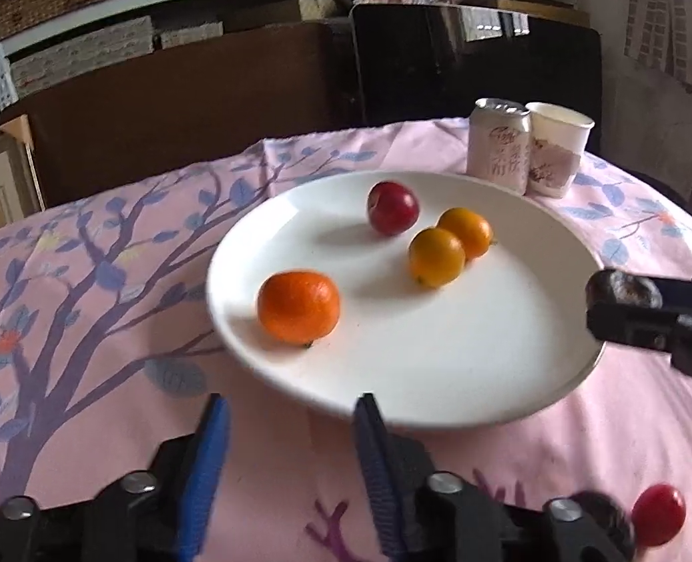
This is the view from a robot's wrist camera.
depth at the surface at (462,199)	33.4cm
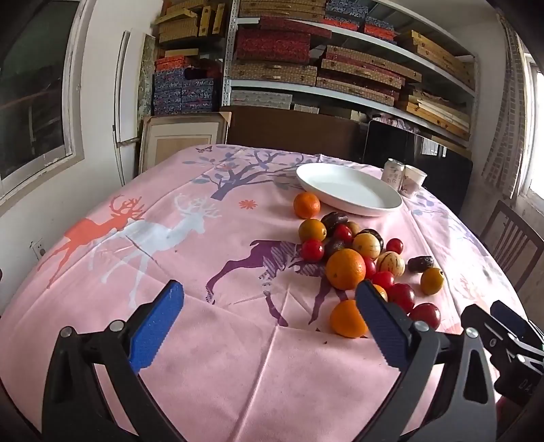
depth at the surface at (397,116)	105.4cm
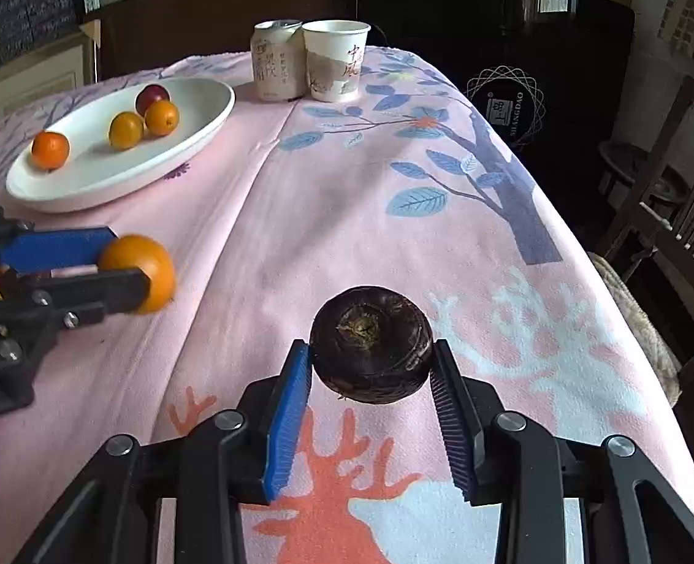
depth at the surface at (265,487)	6.7cm
